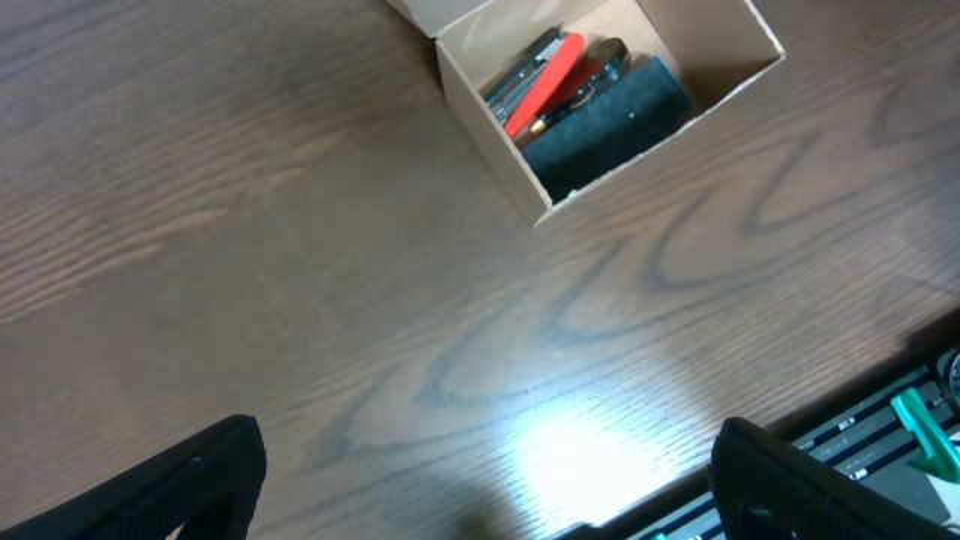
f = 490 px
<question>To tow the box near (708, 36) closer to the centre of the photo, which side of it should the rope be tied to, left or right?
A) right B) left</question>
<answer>B) left</answer>
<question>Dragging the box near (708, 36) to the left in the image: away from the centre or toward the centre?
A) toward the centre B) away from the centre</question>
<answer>A) toward the centre</answer>
